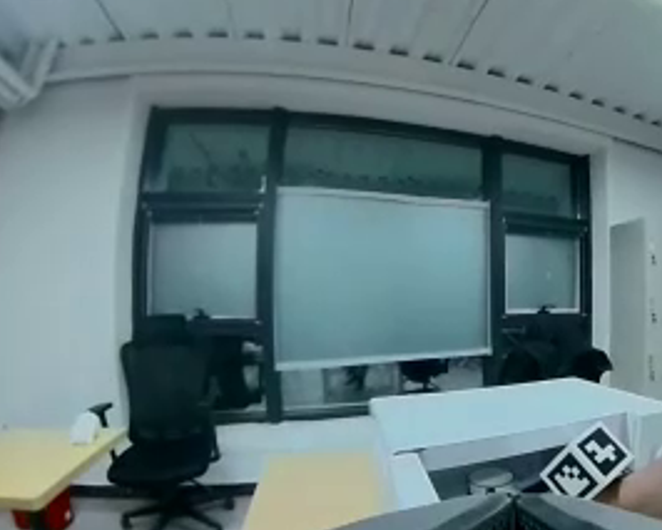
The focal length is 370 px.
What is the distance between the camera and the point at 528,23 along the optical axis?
199.0cm

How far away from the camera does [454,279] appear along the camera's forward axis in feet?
9.60

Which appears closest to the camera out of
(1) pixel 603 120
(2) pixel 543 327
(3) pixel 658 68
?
(2) pixel 543 327

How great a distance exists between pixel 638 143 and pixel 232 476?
417.4 centimetres

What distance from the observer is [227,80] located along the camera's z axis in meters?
2.71

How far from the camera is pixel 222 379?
9.427 ft

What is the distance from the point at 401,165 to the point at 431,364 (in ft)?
5.35

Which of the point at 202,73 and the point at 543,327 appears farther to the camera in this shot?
the point at 202,73

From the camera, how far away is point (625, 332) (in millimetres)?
2289

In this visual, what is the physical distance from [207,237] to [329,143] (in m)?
1.14

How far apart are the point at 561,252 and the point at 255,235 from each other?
2.54 metres

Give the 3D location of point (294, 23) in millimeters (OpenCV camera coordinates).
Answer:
(-339, -1551, 2457)

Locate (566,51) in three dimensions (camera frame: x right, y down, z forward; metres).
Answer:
(1.435, -1.568, 2.109)

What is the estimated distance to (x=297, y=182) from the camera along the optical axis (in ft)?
9.98

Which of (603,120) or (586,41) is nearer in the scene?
(586,41)

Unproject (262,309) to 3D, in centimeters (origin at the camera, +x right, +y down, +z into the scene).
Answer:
(-49.4, 31.2, 288.8)

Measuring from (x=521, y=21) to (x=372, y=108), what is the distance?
4.070 ft

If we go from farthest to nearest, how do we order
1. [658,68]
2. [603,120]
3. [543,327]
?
[603,120] → [658,68] → [543,327]

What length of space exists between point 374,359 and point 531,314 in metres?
1.39

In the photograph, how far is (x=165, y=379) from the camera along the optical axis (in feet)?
7.53

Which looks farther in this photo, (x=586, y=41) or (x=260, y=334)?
(x=260, y=334)

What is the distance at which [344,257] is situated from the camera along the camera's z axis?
2.95m

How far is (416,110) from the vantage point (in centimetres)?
282.6
